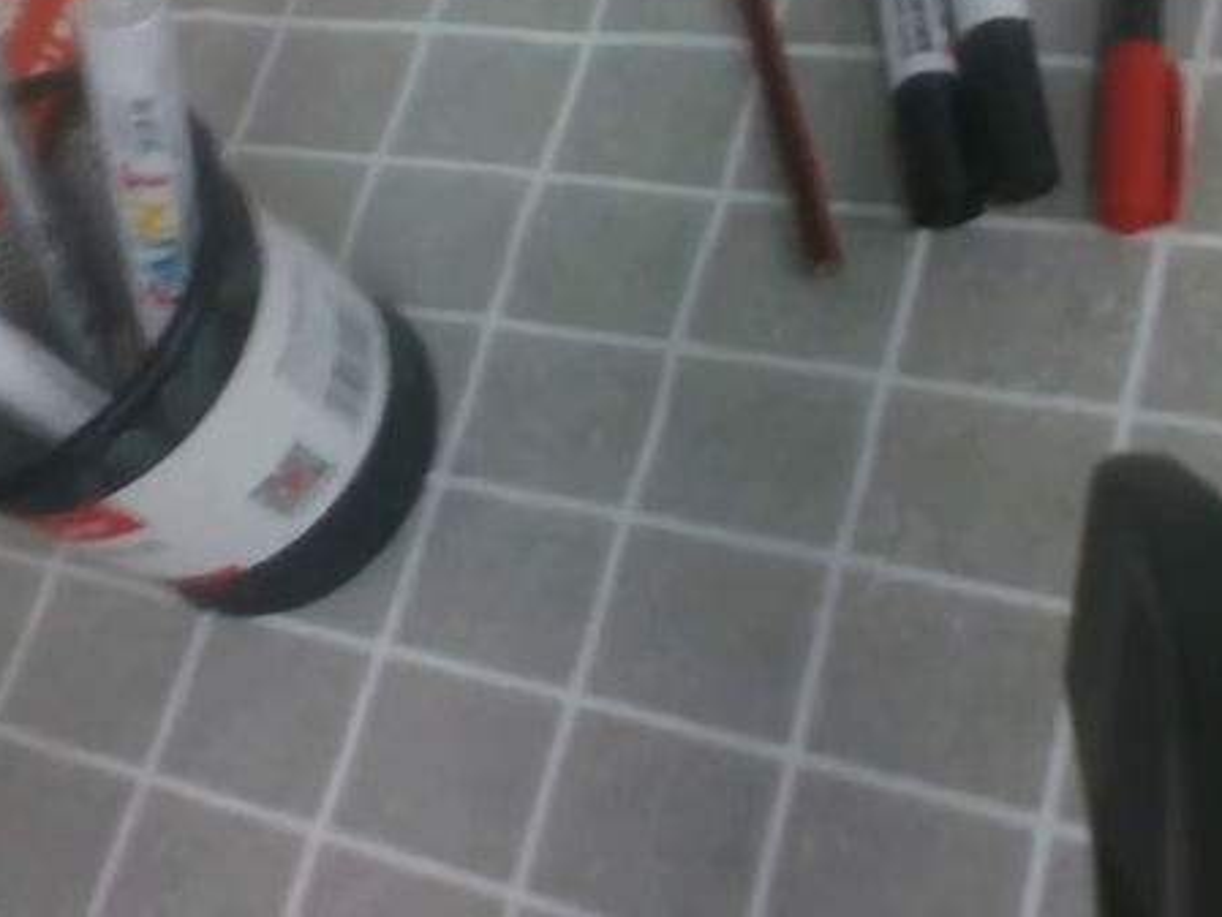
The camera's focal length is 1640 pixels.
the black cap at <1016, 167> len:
4cm
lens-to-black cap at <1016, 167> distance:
34cm
